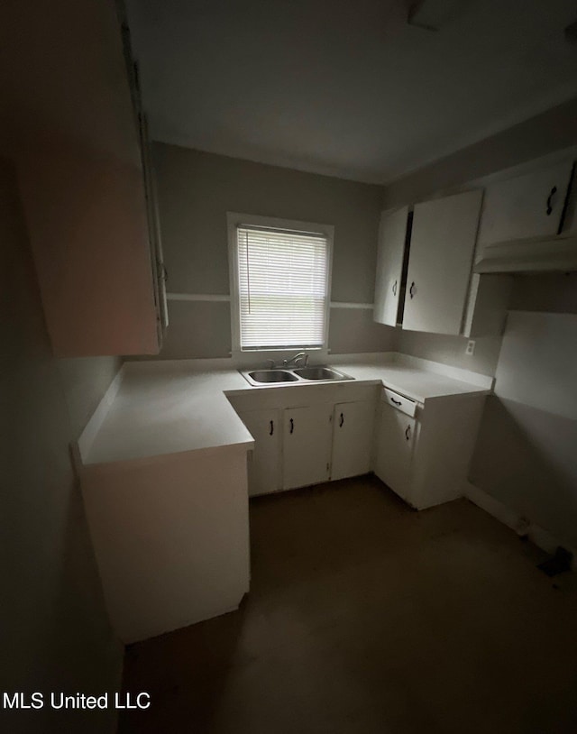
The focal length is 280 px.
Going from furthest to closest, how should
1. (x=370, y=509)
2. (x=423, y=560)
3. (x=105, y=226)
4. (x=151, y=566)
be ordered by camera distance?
(x=370, y=509), (x=423, y=560), (x=151, y=566), (x=105, y=226)

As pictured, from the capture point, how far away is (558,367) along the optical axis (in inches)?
64.5

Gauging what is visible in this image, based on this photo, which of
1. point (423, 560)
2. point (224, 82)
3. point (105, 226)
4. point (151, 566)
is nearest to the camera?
point (105, 226)

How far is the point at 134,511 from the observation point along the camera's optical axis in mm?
1117

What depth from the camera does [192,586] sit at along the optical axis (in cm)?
128

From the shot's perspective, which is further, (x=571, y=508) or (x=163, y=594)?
(x=571, y=508)

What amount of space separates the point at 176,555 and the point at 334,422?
135cm

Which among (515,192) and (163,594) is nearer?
(163,594)

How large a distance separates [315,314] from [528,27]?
1.84m

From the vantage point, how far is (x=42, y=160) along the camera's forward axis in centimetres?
80

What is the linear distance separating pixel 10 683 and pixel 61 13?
1.17 metres

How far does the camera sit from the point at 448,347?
2264 millimetres

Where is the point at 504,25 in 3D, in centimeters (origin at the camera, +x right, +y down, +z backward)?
(83, -132, -108)

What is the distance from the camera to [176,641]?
1.27 m

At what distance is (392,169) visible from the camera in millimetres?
2301

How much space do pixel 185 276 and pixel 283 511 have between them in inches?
75.4

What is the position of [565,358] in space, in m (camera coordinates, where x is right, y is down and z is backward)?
(1.58, -0.05, -1.60)

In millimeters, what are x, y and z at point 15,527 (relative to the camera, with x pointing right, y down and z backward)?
(-622, 367, -640)

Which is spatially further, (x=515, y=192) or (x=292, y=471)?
(x=292, y=471)

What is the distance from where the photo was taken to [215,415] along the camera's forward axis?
1463mm

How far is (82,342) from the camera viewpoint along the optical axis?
969mm

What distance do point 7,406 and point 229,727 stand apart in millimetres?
1343

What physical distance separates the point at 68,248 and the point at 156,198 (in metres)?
1.01
